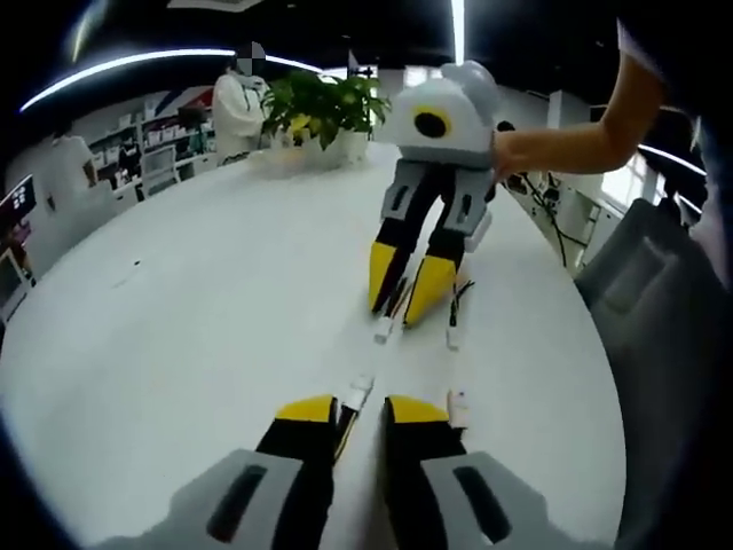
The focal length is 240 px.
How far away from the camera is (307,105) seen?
0.491m

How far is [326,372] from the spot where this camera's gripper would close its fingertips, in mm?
33

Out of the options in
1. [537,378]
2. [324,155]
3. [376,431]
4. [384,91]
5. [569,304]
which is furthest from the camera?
[384,91]

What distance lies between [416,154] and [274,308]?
0.174 metres

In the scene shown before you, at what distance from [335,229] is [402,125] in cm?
18.2

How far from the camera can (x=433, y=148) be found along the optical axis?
160 mm

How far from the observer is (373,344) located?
0.169 metres

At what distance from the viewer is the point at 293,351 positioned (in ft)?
0.525

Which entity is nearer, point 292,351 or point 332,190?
point 292,351

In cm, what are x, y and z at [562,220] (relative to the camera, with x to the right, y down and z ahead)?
(286.1, -91.6, 251.3)

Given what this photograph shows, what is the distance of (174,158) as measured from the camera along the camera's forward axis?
198.8 centimetres

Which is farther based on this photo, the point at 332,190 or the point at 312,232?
the point at 332,190

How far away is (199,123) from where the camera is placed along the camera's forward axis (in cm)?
271.4

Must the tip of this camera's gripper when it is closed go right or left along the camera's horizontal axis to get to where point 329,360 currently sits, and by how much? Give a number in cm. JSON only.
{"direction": "left", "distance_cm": 2.1}

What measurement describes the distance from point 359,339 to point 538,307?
18.8cm

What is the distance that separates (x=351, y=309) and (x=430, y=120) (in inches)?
6.22

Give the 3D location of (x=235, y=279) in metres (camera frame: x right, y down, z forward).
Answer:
(-0.132, -0.005, 0.223)

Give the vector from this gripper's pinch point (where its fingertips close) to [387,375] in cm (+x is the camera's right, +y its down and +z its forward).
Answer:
(1.8, 0.8, 2.4)

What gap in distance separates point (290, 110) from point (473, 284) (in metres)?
0.616

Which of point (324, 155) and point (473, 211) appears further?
point (324, 155)

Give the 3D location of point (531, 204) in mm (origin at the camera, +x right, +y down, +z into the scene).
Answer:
(2935, -1394, 3316)

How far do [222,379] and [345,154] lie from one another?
2.143 ft

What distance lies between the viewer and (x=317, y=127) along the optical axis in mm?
515

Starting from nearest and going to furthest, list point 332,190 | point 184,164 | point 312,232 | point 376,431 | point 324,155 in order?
point 376,431 < point 312,232 < point 332,190 < point 324,155 < point 184,164

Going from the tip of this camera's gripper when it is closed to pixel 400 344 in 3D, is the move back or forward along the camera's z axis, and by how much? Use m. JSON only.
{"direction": "forward", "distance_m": 0.045}

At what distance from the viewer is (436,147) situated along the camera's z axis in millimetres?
156

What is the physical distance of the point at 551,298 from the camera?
216mm
